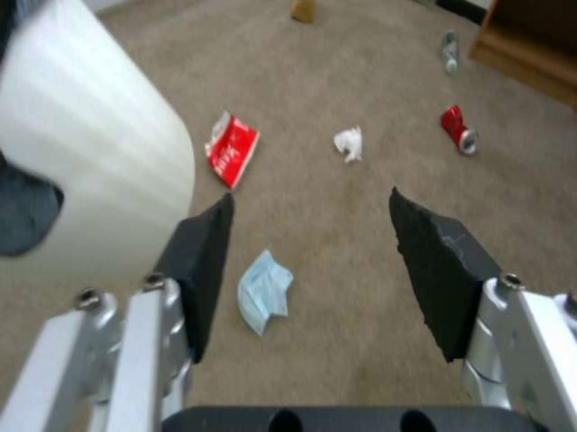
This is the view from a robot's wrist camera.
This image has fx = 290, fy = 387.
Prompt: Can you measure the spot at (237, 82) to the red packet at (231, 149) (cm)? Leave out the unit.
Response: 27.4

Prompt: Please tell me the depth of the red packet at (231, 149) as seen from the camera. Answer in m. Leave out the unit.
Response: 0.719

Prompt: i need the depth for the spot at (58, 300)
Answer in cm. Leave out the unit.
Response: 50.8

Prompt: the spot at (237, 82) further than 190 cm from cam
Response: Nope

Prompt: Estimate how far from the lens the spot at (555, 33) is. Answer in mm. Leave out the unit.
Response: 1071

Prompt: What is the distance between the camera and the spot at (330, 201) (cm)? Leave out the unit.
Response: 70.7

